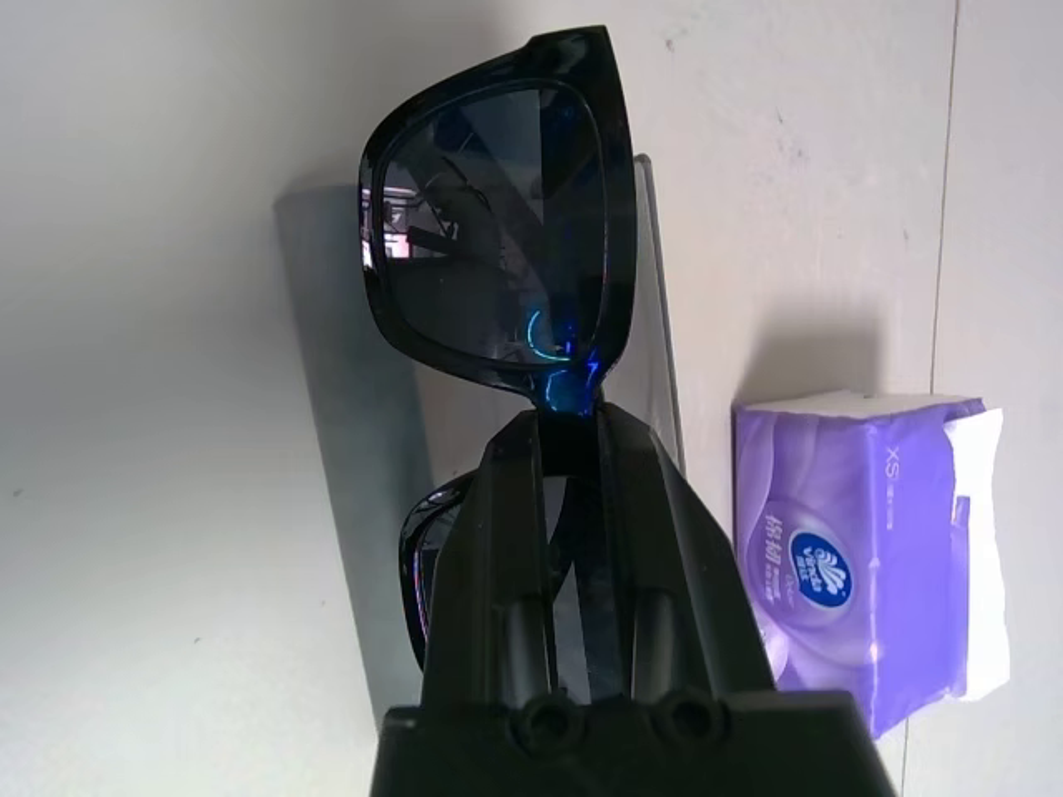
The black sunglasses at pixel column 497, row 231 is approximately 2in in width.
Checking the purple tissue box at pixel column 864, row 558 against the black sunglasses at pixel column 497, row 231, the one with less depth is the black sunglasses.
